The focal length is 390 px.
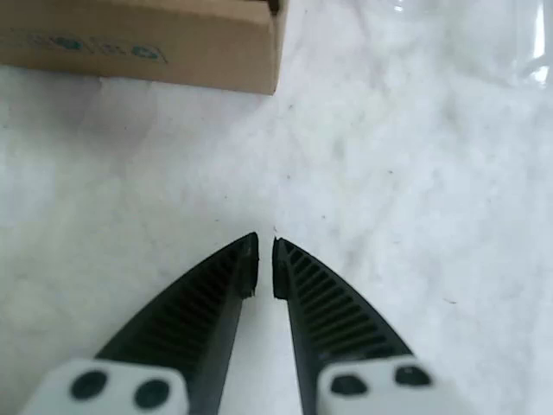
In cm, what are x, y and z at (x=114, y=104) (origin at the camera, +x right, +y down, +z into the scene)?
(-6.0, -3.7, 14.9)

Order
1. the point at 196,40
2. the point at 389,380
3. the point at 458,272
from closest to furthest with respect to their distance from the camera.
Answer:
the point at 389,380
the point at 196,40
the point at 458,272

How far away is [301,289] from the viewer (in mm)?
109

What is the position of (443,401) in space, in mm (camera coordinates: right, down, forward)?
(31, 36, 72)

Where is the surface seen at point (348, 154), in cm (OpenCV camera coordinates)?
(2.8, -1.8, 14.6)

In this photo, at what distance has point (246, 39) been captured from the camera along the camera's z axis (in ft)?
0.34

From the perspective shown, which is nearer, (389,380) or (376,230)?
(389,380)

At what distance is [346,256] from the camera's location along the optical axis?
0.461ft

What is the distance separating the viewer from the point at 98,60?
13.1cm

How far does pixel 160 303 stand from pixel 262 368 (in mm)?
55

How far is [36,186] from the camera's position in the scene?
146mm

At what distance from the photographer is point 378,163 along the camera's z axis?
145 mm

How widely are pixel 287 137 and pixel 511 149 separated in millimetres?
82

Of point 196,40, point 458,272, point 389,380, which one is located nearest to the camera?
point 389,380

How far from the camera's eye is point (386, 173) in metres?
0.14

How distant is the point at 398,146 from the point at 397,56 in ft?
0.11

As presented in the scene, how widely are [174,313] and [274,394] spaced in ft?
0.20

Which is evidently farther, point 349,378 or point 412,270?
point 412,270

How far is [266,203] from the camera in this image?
0.14 meters

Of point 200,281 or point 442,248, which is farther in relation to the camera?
point 442,248

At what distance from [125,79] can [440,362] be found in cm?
15.2

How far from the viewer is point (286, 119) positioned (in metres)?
0.15

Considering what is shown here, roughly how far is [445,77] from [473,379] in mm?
109
